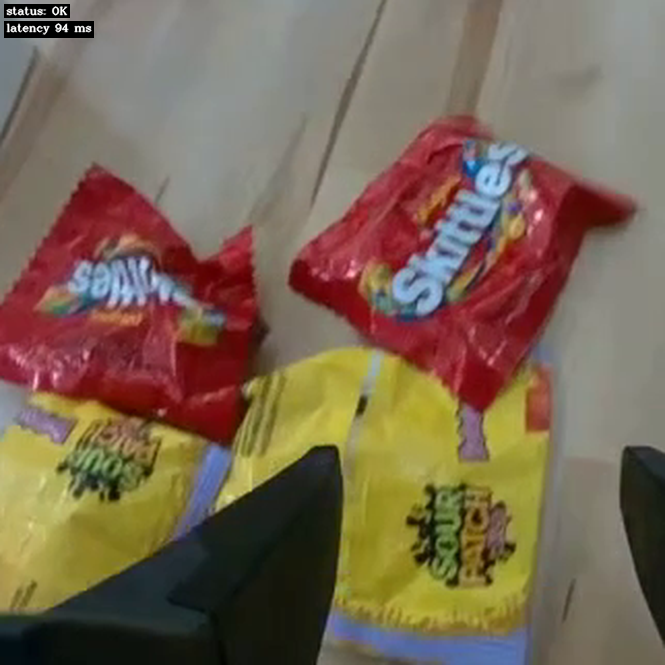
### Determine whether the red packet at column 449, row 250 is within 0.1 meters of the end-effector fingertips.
Yep.

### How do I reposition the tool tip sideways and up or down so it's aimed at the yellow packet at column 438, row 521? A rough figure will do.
Left 0.01 meters / down 0.03 meters.

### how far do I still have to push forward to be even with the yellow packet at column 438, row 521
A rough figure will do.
Approximately 0.03 meters.

